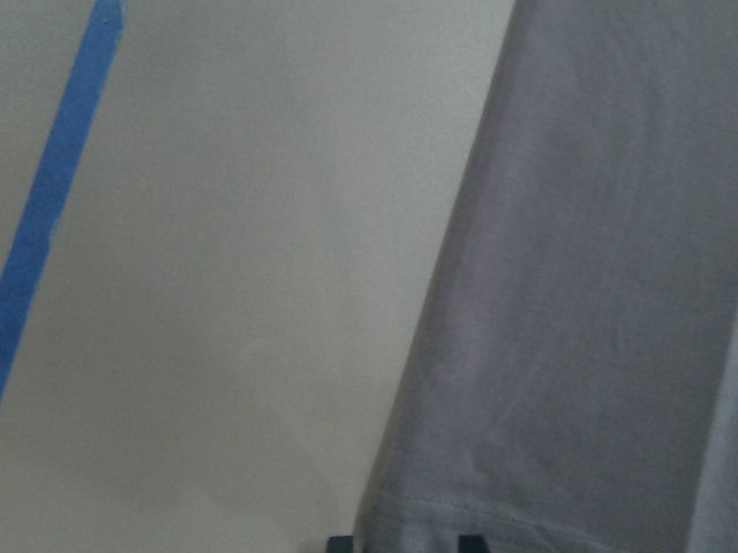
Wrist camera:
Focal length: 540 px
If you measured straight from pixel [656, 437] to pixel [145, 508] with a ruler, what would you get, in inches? about 6.3 inches
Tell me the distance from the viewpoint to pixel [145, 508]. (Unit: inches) about 6.0 inches
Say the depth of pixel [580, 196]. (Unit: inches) about 7.0 inches
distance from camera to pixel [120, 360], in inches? about 6.1 inches
